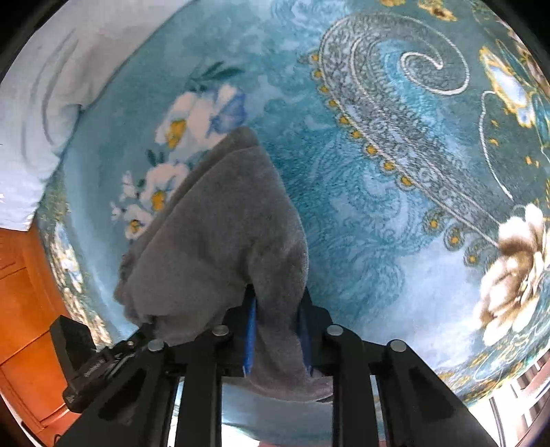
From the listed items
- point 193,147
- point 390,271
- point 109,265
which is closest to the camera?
point 390,271

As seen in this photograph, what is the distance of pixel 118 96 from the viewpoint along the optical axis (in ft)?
0.553

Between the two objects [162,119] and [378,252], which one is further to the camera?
[162,119]

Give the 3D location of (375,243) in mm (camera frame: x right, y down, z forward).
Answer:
(71, 5, 138)

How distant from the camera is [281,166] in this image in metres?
0.145

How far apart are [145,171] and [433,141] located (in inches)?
10.09

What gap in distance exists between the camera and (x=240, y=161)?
0.425 ft

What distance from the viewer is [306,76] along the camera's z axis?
0.119 metres

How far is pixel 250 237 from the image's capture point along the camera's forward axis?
0.126 meters

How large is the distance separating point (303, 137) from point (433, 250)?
126 mm

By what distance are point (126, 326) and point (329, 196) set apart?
1.292 ft

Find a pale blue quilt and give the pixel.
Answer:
(41, 110)

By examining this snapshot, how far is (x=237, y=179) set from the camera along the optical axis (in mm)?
129

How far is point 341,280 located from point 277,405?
21.1 centimetres

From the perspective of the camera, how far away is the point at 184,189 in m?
0.155

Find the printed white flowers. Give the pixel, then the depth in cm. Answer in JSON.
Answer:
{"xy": [193, 117], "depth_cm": 15.2}

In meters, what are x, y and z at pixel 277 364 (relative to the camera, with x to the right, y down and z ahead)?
(0.002, 0.077, 0.110)

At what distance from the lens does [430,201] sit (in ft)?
0.385

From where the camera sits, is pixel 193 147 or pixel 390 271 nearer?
pixel 390 271

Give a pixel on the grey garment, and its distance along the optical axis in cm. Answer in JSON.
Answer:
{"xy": [220, 234], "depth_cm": 13.3}
